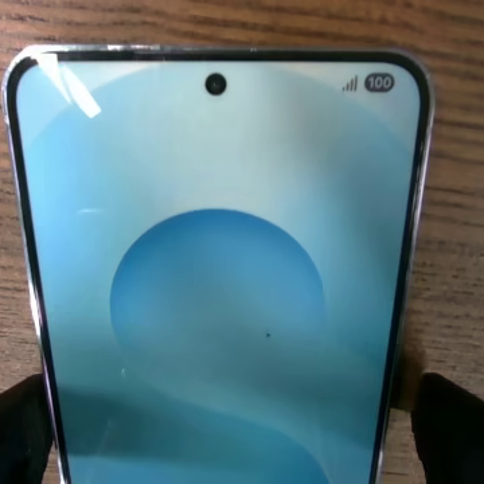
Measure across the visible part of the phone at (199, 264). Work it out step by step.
Actual size ~ 7.3 cm
Endpoints: (28, 264), (409, 264)
Size in pixels = 409 - 28 = 381 px
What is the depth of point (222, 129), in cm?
7.5
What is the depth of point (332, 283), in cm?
8.4
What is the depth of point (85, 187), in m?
0.078
